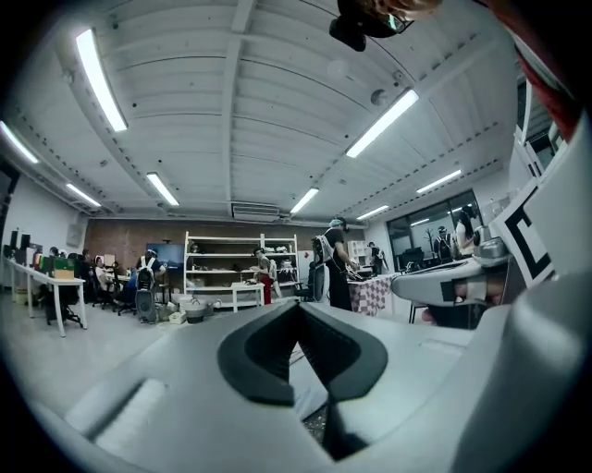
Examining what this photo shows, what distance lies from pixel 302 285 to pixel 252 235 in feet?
7.111

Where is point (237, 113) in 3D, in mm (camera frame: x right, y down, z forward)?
(-736, -1548, 1387)

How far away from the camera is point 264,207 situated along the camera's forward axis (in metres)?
3.970

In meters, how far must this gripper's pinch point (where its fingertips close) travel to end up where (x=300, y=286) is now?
3.899

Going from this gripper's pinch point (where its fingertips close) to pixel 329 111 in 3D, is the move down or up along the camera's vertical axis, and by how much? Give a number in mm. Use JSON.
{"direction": "up", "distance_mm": 1664}

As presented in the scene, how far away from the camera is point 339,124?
1.653 metres

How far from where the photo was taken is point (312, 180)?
3.082m

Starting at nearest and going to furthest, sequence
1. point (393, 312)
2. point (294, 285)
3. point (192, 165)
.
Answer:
point (393, 312), point (192, 165), point (294, 285)

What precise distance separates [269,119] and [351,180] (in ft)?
7.681

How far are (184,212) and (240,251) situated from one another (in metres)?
2.218

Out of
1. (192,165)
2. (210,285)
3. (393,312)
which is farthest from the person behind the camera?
(210,285)

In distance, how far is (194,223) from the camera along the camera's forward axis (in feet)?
12.268

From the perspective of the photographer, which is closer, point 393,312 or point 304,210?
point 393,312

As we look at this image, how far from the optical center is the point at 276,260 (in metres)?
4.093

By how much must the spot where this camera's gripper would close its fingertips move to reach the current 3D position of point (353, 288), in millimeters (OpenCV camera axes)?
(768, 678, 1563)

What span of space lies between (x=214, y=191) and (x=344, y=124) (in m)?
3.140

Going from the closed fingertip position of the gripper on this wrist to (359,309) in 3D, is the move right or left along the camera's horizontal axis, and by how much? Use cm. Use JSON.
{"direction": "right", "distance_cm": 77.3}

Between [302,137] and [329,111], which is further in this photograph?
[302,137]

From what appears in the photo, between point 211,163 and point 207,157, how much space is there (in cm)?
18.2

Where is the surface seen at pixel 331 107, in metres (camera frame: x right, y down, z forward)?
(0.479, -1.624, 1.405)

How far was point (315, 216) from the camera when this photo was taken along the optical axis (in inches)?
208.69

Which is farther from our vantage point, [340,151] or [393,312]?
[340,151]

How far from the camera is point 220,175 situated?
255.2cm

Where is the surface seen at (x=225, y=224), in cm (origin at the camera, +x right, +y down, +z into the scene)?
(-217.5, -28.4, 411.3)

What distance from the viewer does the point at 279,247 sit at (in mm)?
4162

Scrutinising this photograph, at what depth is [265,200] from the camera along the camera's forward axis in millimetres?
3933

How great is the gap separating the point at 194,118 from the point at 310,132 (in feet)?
5.397
